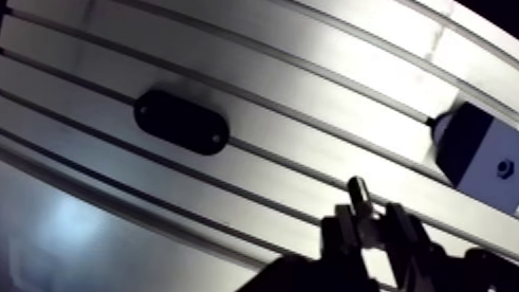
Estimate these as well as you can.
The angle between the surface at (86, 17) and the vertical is 90°.
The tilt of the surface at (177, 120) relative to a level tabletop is 35°.
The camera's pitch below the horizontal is 74°.
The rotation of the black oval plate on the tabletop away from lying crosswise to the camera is 24°.
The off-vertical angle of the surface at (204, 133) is 71°.
